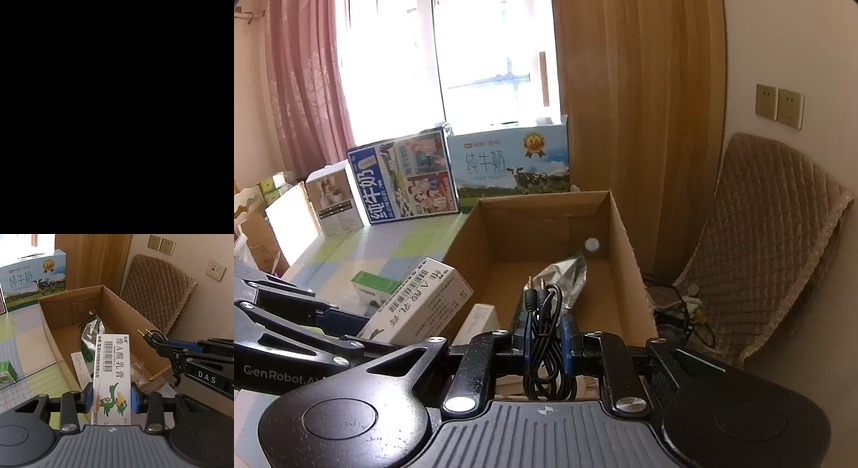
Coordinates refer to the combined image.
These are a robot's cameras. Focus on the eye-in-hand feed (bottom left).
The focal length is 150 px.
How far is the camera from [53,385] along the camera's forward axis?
1.051 ft

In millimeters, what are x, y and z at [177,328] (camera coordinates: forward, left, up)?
(804, -353, 131)

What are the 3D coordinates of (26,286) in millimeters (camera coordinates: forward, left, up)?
(438, 342, 247)

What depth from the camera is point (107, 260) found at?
747mm

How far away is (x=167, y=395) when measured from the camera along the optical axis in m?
0.352

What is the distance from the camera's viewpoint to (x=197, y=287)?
60.1 cm

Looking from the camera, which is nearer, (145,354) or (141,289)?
(145,354)

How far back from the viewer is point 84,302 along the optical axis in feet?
1.408

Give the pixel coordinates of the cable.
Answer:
(152,337)

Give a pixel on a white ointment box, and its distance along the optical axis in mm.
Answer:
(113, 370), 147 mm

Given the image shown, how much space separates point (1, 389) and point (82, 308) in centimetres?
34.2

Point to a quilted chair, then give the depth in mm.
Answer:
[156, 292], 724 mm

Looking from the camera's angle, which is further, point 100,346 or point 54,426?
point 54,426

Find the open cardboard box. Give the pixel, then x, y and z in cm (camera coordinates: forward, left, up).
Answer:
[115,303], at (40.9, 0.4, 13.5)

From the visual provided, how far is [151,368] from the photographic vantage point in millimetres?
377

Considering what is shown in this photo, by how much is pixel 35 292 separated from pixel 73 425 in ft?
1.908

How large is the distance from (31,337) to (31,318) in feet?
0.334

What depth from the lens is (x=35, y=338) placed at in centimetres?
40.2

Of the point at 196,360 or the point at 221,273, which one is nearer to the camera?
the point at 196,360

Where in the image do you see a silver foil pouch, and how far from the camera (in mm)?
[93, 335], 397 mm

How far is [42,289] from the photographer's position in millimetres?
488

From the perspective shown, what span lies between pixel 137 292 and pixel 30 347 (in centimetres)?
66.9
